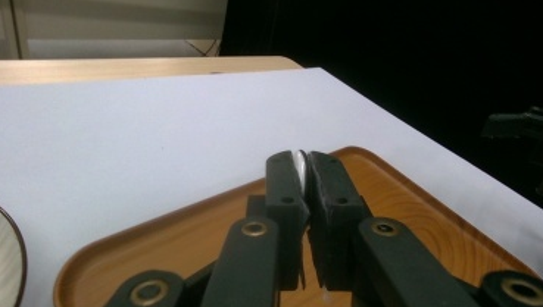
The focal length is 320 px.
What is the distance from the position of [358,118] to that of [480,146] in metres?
0.562

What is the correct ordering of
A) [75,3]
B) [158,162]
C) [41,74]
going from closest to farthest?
[158,162], [41,74], [75,3]

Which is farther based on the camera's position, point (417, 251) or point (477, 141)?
point (477, 141)

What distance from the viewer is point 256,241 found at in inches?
2.63

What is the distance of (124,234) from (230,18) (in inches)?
51.48

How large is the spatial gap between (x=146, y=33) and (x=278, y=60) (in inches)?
42.41

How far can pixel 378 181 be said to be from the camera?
402 mm

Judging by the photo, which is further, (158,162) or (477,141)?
(477,141)

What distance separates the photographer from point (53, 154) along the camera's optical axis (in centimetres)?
27.5

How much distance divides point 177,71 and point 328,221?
490mm

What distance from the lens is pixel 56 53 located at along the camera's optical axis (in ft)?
4.663

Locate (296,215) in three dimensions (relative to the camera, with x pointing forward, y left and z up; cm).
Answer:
(7.9, -0.6, -1.5)

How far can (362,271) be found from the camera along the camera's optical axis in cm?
7.4

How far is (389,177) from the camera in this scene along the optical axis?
416 mm

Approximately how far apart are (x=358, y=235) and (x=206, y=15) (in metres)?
1.837

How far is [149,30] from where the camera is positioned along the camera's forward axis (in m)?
1.521

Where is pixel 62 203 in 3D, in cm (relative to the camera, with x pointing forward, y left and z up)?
(24.0, 15.9, -3.8)

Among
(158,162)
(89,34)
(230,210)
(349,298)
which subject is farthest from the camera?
(89,34)

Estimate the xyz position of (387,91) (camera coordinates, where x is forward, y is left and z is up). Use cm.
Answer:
(110.8, -40.3, 21.4)

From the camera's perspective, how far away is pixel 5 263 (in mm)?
172

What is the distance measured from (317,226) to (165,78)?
0.413 metres

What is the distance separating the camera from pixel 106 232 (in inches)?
9.19

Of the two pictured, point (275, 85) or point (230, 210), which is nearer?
point (230, 210)
